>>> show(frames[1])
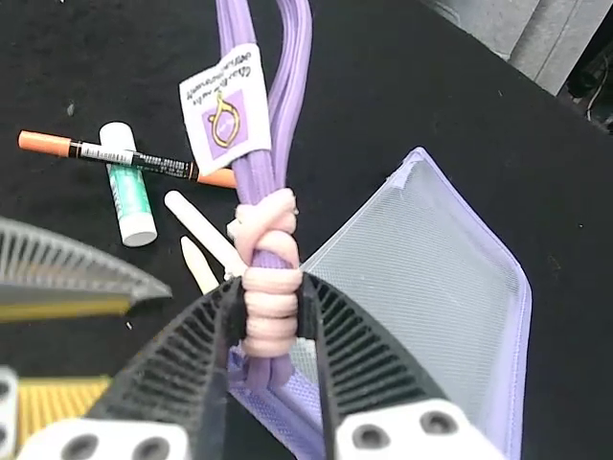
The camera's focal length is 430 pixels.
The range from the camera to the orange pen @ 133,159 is 0.273 m.
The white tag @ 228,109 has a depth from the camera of 0.124 m.
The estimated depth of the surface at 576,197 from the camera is 0.358 m.
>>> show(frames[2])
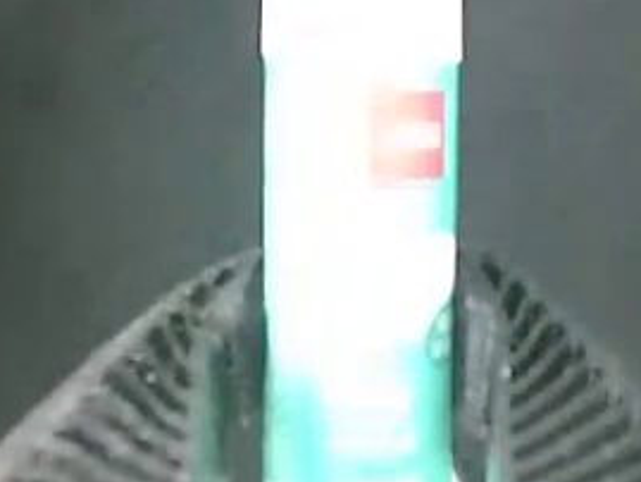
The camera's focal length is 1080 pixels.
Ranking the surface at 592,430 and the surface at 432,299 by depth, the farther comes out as the surface at 432,299.
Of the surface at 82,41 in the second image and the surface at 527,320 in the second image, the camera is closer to the surface at 527,320 in the second image.
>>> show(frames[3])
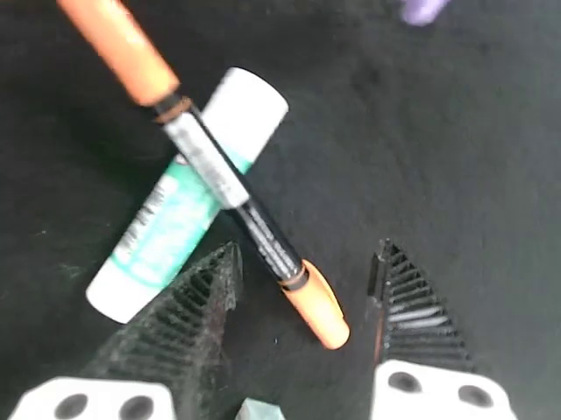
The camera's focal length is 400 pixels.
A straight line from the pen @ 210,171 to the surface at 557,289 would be 0.227 m long.
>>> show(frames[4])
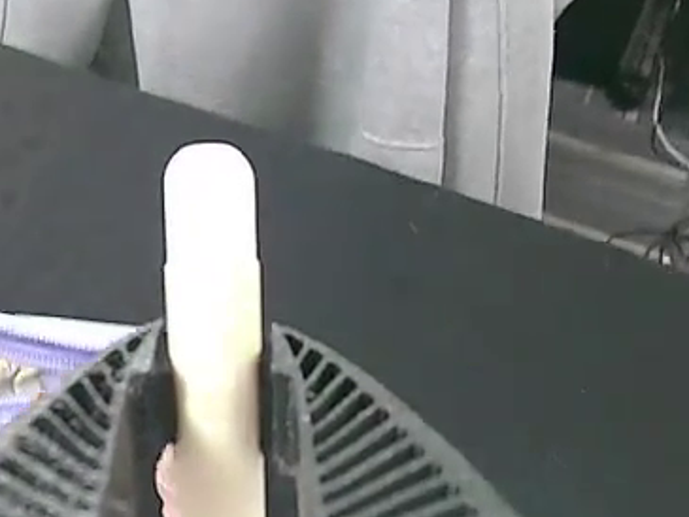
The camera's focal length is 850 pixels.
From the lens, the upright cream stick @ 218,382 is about 0.130 m away.
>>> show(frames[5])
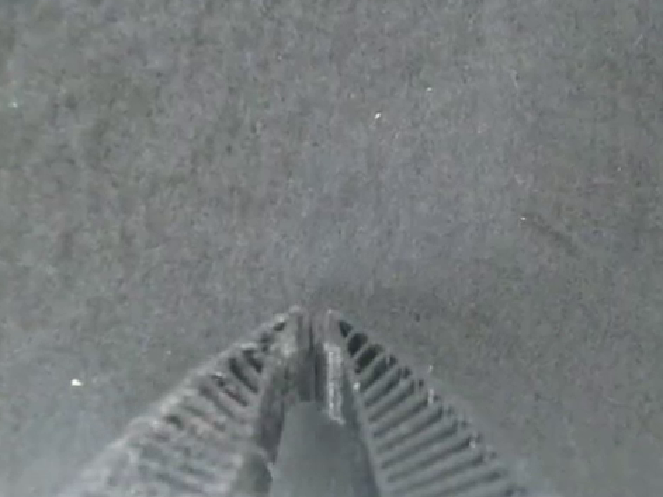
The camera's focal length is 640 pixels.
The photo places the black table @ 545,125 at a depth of 0.149 m.
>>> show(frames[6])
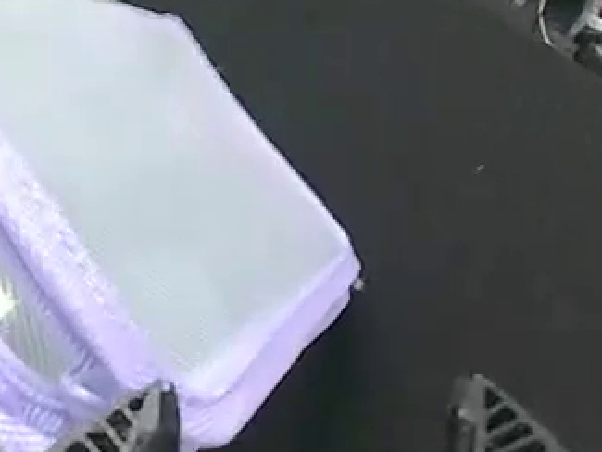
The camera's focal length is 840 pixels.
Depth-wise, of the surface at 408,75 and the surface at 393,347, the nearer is the surface at 393,347.
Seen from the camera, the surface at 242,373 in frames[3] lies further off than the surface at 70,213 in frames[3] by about 0.031 m.
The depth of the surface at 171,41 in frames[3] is 0.133 m.
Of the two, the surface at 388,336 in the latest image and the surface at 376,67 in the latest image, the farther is the surface at 376,67 in the latest image.
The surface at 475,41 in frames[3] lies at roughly 0.182 m from the camera.
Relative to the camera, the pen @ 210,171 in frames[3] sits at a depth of 0.112 m.
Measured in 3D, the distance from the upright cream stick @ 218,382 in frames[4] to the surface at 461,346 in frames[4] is 0.347 m.
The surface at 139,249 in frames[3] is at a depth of 0.118 m.
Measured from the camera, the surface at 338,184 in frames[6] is 0.363 m away.
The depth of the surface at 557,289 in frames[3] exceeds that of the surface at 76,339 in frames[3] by 0.095 m.
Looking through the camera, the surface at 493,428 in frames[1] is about 0.262 m away.
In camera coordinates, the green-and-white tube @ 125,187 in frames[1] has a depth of 0.271 m.
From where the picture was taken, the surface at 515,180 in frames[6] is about 0.395 m away.
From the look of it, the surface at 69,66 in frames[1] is 0.334 m from the camera.
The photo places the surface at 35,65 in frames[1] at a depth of 0.330 m.
